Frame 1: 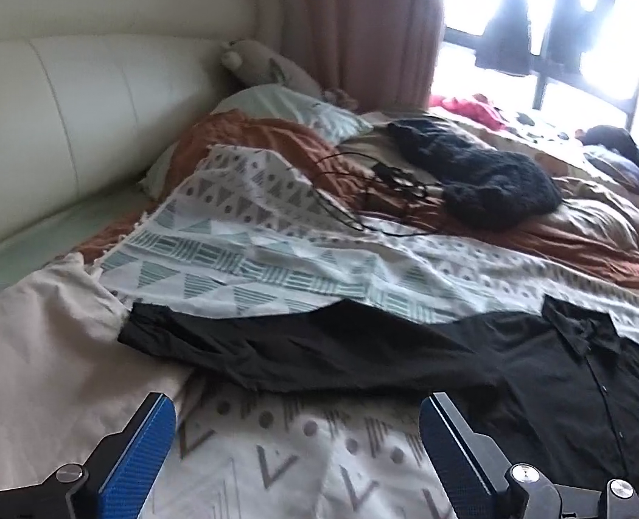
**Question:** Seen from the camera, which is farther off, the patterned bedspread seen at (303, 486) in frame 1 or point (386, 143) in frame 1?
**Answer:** point (386, 143) in frame 1

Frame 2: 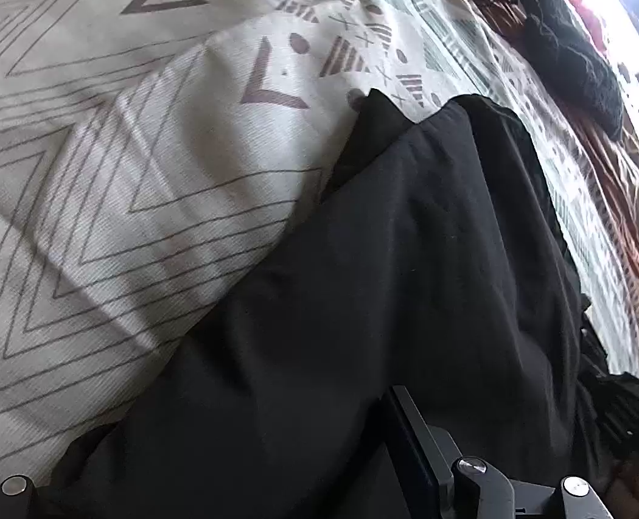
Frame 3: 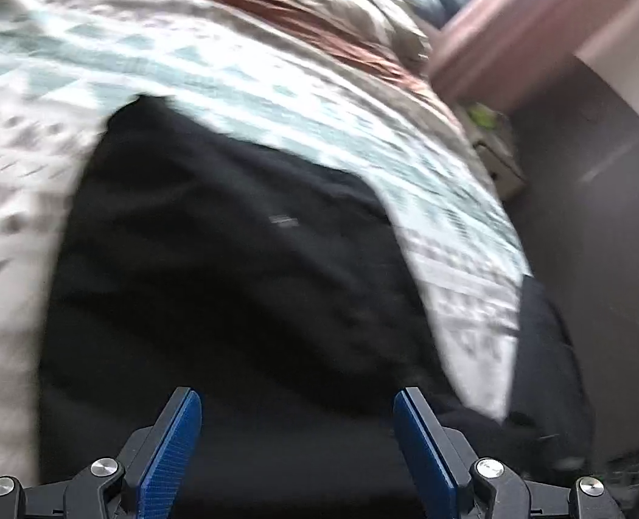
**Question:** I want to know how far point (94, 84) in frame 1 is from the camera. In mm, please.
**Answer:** 645

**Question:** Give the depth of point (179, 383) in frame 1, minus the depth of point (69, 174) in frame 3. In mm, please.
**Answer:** 71

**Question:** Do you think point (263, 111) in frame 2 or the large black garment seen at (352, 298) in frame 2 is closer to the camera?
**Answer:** large black garment seen at (352, 298) in frame 2

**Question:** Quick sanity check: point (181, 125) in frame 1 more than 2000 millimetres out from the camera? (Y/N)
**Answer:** N

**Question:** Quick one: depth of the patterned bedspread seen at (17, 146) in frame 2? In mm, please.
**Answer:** 86

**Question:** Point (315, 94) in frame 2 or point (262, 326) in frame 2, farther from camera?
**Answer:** point (315, 94) in frame 2

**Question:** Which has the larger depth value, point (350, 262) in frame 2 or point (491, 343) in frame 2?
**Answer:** point (491, 343) in frame 2

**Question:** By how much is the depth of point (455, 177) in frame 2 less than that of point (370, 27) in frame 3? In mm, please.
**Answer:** 772

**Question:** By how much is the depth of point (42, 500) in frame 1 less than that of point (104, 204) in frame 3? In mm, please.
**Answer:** 160

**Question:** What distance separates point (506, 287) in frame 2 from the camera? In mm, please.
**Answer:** 170

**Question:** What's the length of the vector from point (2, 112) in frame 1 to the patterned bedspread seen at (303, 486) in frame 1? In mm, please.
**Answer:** 727

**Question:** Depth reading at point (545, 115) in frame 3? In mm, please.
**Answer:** 1597

